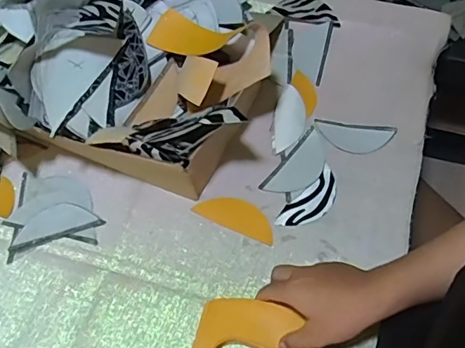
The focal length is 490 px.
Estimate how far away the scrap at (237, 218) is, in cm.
60.7
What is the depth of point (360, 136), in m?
0.664
